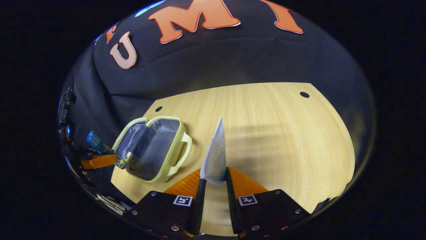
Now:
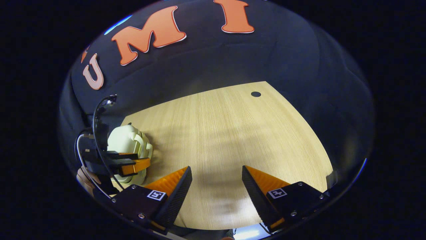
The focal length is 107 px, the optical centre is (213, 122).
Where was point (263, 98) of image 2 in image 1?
[311, 99]
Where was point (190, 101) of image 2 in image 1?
[236, 92]
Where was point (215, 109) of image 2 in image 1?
[265, 103]
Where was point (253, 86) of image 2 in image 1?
[300, 87]
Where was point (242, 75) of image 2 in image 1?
[291, 72]
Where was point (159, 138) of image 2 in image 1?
[197, 127]
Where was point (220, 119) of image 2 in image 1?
[272, 114]
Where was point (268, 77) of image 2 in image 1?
[314, 80]
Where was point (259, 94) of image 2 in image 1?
[308, 95]
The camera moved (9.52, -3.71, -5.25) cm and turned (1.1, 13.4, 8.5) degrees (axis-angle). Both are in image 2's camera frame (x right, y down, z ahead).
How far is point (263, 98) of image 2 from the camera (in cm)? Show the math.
In image 1: (311, 99)
Lens distortion: too large to triangulate
Estimated depth ≈ 48.9 cm
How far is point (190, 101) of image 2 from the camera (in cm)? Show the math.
In image 1: (236, 92)
Lens distortion: too large to triangulate
Estimated depth ≈ 58.0 cm
